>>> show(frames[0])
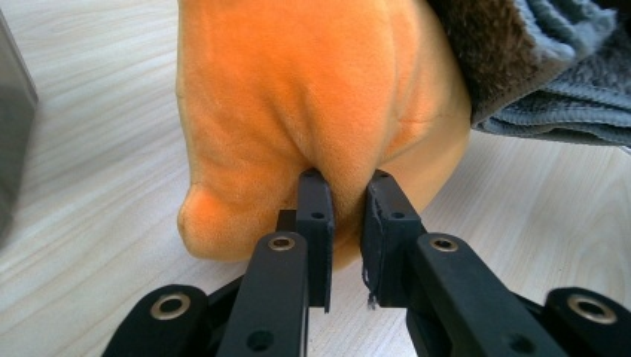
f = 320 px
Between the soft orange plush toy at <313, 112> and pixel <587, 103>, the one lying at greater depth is pixel <587, 103>.
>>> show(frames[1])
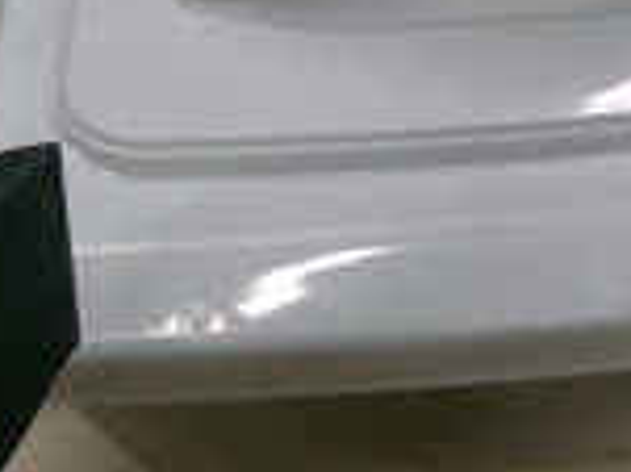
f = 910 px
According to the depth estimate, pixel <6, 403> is 3.4 inches from the camera.
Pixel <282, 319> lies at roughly 5.9 inches from the camera.
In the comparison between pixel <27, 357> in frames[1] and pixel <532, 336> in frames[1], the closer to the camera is pixel <27, 357> in frames[1].
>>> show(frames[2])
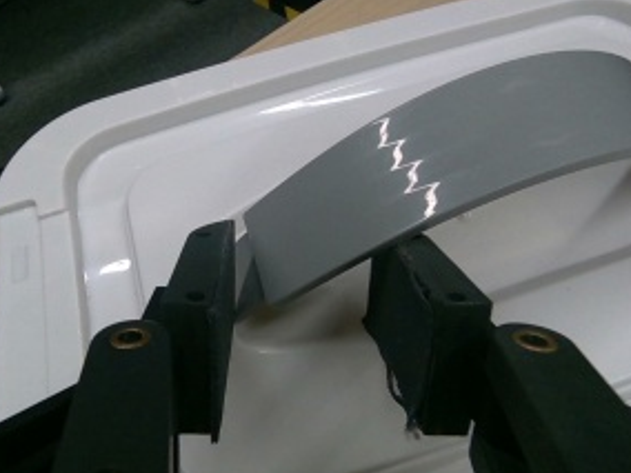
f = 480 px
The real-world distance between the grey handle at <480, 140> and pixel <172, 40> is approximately 63.9 inches.
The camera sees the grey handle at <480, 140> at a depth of 3.7 inches.
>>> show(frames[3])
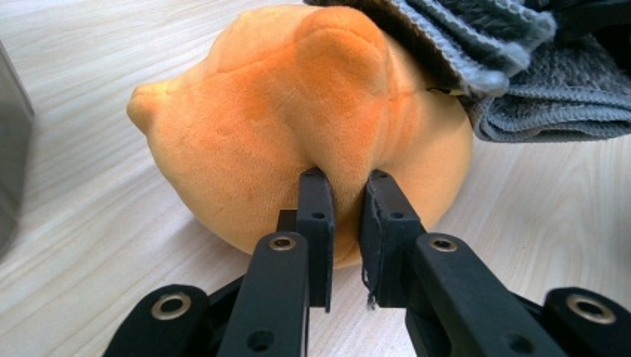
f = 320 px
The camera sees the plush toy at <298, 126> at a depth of 3.8 inches.
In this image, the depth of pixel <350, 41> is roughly 3.2 inches.
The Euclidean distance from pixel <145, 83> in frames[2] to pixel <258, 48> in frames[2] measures 44.7 inches.
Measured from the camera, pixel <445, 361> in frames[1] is 5.9 inches away.
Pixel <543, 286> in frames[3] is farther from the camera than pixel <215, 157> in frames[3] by 3.2 inches.
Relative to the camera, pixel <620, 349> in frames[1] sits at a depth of 5.9 inches.
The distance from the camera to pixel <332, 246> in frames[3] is 3.1 inches.
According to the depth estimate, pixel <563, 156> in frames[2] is 3.6 inches from the camera.
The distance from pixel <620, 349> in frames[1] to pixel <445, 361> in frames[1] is 1.2 inches.
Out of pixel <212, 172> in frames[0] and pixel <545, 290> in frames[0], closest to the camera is pixel <212, 172> in frames[0].
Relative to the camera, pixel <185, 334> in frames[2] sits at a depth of 3.0 inches.
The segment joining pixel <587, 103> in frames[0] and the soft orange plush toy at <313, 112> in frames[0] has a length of 4.1 inches.
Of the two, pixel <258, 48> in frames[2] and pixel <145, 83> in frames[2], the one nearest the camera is pixel <258, 48> in frames[2].
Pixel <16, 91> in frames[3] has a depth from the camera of 7.0 inches.
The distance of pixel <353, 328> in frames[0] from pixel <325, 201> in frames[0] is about 3.4 inches.
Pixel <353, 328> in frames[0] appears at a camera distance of 5.7 inches.
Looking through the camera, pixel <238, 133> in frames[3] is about 4.0 inches away.
